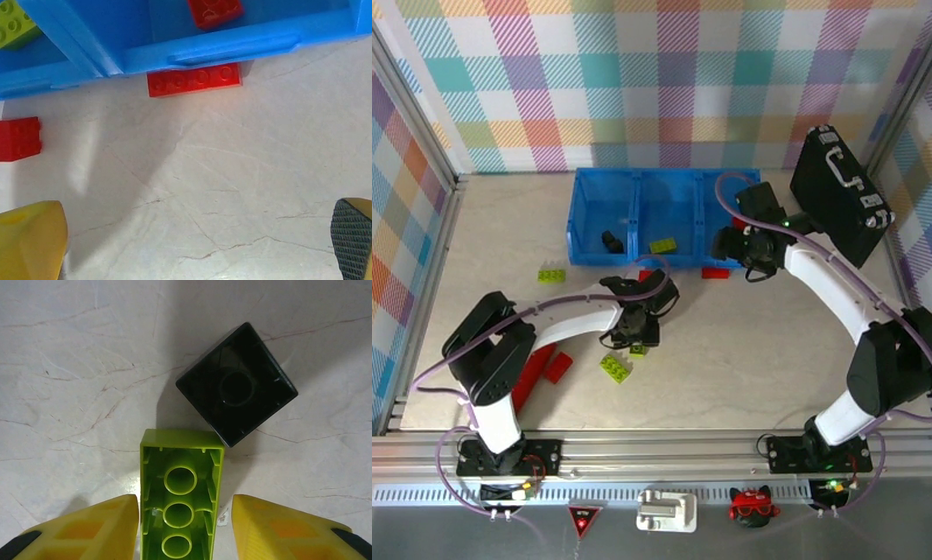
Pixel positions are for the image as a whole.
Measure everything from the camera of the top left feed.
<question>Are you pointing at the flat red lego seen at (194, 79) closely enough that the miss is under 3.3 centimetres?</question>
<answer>Yes</answer>
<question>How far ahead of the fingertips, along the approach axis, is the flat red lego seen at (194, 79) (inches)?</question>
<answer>Around 5.5 inches to go.</answer>
